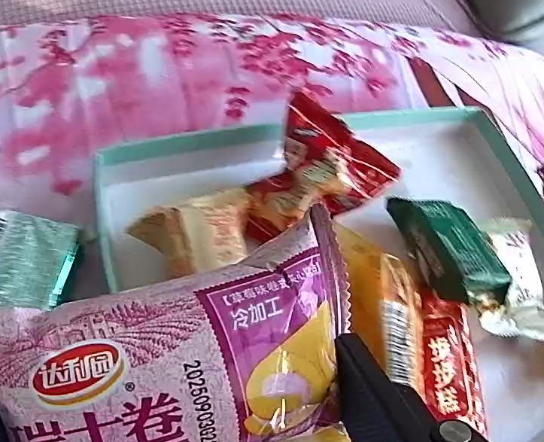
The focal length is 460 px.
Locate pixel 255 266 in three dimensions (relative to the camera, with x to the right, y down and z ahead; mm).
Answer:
(-4, 11, 106)

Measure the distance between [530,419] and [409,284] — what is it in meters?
0.141

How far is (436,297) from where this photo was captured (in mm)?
250

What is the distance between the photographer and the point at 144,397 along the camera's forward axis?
84 mm

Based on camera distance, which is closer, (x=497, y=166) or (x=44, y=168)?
(x=44, y=168)

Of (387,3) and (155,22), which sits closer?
(155,22)

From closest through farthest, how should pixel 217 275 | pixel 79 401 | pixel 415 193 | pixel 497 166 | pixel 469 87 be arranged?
pixel 79 401
pixel 217 275
pixel 415 193
pixel 497 166
pixel 469 87

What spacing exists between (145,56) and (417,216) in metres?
0.219

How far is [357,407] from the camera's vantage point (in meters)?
0.097

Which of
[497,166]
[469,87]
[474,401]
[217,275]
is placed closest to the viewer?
[217,275]

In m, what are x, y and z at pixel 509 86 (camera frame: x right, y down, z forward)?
(0.258, -0.138, 0.430)

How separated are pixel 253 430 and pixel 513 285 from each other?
233mm

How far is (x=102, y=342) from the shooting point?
8.4 cm

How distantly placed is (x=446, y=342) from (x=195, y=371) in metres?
0.192

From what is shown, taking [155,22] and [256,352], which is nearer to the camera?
[256,352]

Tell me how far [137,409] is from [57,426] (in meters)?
0.017

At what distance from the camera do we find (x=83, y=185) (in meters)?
0.251

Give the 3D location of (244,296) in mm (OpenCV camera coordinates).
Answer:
(-6, 16, 99)

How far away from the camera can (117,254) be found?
23.1 cm

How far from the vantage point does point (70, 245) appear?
203 mm

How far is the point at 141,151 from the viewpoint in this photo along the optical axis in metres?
0.241

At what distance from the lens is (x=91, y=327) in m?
0.085

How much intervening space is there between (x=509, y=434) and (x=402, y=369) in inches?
4.82
